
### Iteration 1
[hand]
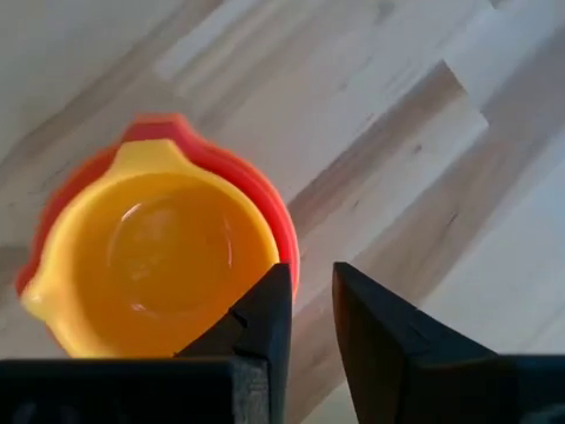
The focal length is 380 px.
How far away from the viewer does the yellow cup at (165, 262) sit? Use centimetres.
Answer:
14.7 cm
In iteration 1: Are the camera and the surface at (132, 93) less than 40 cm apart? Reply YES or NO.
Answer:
YES

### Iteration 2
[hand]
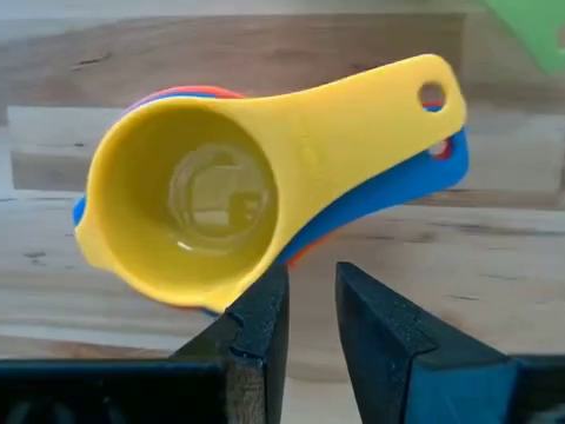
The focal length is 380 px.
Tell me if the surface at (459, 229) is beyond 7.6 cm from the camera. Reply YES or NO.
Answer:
YES
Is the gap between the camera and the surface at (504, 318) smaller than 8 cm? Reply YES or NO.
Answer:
NO
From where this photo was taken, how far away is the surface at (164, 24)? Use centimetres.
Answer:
18.5 cm
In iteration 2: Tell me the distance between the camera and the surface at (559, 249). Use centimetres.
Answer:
18.3 cm
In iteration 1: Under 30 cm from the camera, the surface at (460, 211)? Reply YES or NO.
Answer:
YES
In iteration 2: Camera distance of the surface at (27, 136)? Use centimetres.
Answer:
20.2 cm
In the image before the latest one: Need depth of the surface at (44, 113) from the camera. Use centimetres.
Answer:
16.1 cm
